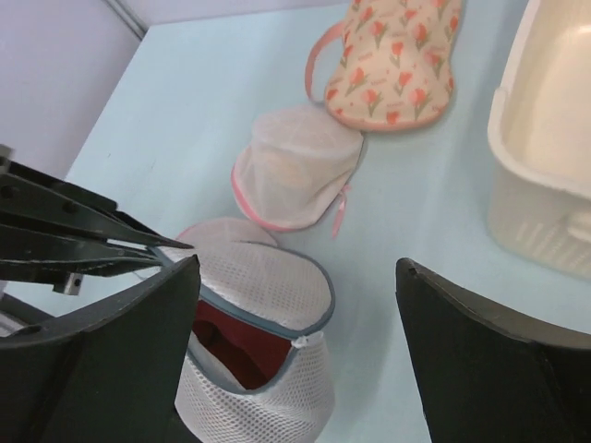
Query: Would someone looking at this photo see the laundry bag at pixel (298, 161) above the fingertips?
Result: yes
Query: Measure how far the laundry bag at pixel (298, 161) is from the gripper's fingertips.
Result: ~335 millimeters
